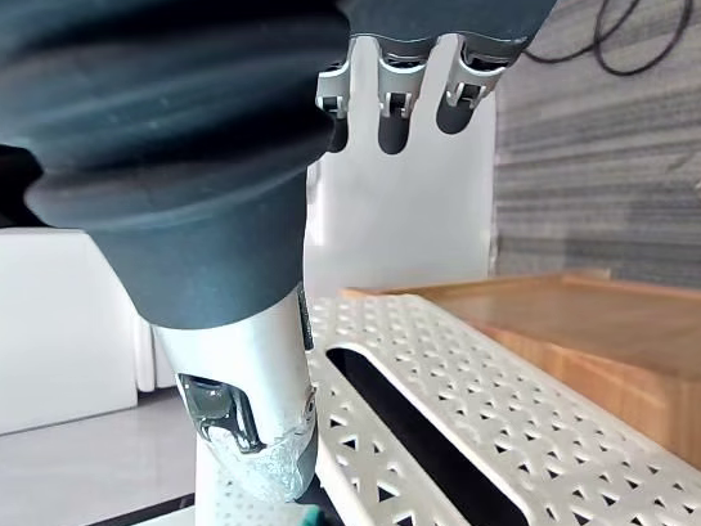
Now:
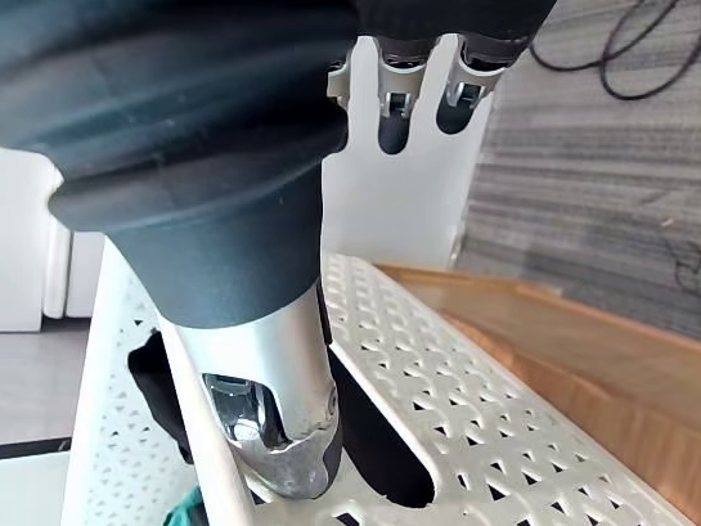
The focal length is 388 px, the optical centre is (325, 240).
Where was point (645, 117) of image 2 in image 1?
[650, 88]
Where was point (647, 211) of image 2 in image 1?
[677, 177]
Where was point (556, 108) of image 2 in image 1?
[561, 97]
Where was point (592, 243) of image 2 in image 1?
[629, 219]
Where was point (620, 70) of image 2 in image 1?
[615, 48]
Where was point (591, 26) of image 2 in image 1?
[576, 14]
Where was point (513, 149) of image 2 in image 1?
[529, 144]
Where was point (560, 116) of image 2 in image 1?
[566, 103]
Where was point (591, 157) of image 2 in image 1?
[607, 136]
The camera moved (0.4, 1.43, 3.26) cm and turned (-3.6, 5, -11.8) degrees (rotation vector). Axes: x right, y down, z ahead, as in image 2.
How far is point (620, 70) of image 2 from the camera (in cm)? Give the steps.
Same point in image 1: (615, 48)
Lens distortion: small
Corrected for the turn = (615, 48) rotated by (3.6, -5, 11.8) degrees = (606, 89)
Parallax in y = 89 - 70 = 19 px
Pixels from centre = 89 - 240 = -151 px
Depth = (focal length × move down - pixels from centre × move ahead) / parallax = (388 × 1.43 - (-151) × 3.26) / 19 = (554.84 - (-492.26)) / 19 = 1047.1 / 19 = 55.1 cm
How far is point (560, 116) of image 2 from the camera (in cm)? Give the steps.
Same point in image 1: (566, 103)
Lens distortion: small
Corrected for the turn = (566, 103) rotated by (3.6, -5, 11.8) degrees = (550, 131)
Parallax in y = 131 - 116 = 15 px
Pixels from centre = 131 - 240 = -109 px
Depth = (focal length × move down - pixels from centre × move ahead) / parallax = (388 × 1.43 - (-109) × 3.26) / 15 = (554.84 - (-355.34)) / 15 = 910.18 / 15 = 60.7 cm
